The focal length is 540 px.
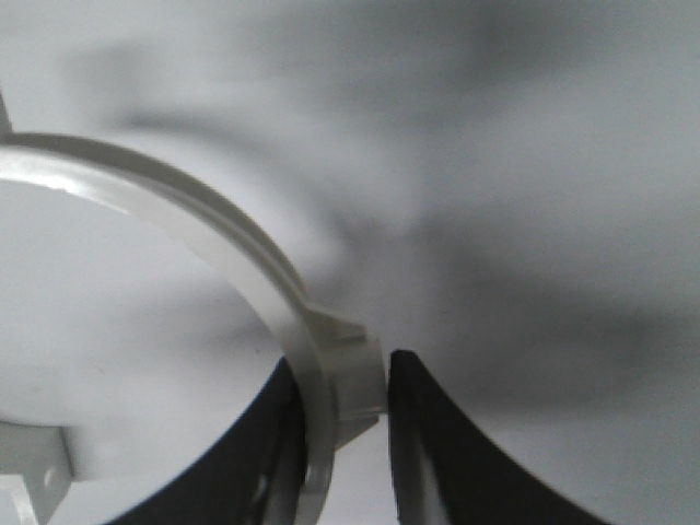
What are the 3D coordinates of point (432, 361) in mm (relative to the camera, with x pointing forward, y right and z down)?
(159, 25, 33)

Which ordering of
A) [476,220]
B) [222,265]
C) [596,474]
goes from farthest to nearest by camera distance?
[596,474], [476,220], [222,265]

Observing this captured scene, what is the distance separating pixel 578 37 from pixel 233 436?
0.396ft

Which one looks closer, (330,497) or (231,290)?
(231,290)

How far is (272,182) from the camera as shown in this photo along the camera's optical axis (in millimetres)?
144

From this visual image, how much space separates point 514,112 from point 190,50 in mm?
83

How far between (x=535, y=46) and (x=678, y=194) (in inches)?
2.19

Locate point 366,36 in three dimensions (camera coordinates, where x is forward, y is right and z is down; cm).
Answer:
(13.3, 0.5, -5.2)

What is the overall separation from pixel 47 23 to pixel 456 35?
3.95 inches

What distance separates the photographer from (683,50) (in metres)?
0.134

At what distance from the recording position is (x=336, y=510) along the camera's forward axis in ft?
0.572

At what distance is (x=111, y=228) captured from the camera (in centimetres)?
14.8

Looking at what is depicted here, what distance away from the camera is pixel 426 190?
14.4cm

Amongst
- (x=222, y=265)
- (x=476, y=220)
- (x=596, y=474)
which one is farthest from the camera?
(x=596, y=474)

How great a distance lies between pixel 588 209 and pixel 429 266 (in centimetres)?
4.5

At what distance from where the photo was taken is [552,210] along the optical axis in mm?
146

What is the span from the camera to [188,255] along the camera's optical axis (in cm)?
15.0

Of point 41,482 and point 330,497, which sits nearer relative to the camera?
point 41,482

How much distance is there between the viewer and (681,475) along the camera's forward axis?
170 mm

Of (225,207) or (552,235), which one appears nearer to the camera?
(225,207)

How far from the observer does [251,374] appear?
6.33 inches

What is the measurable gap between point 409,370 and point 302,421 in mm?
22

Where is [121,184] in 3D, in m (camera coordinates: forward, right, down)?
(0.087, -0.036, -0.011)
